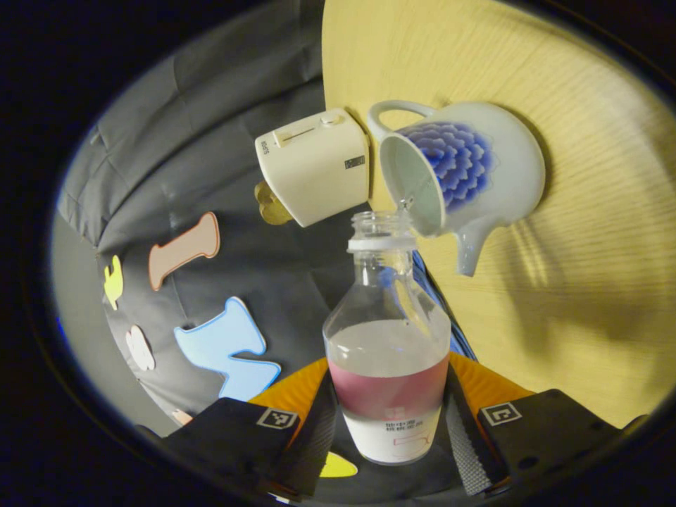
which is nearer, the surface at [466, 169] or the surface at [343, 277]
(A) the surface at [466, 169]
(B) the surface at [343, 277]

A

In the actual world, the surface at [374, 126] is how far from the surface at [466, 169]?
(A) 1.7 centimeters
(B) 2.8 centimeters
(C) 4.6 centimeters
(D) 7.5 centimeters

D

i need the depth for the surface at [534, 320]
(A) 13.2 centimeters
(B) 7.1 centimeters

A

